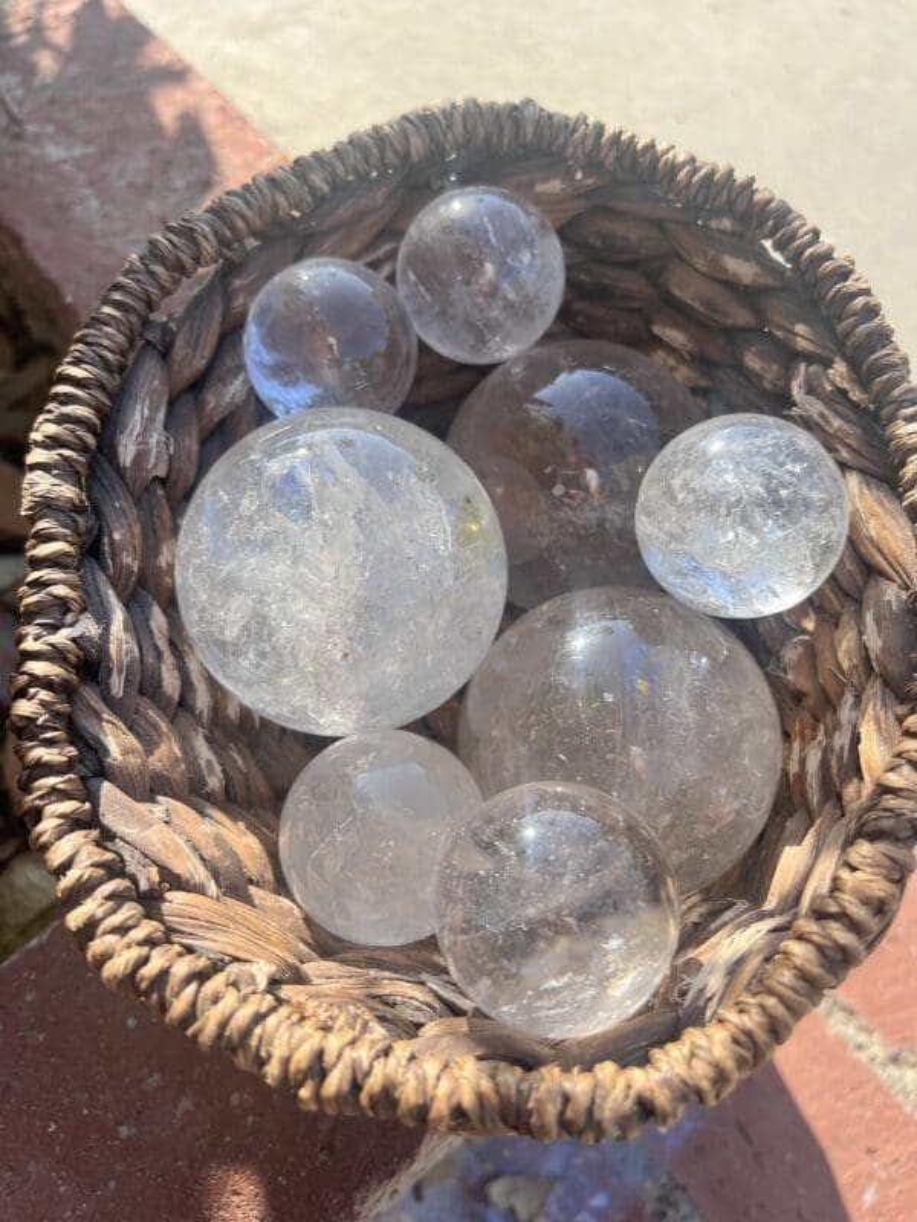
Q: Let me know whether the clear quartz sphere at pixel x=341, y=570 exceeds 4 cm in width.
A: yes
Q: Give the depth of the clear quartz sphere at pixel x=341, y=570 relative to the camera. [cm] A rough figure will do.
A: 46
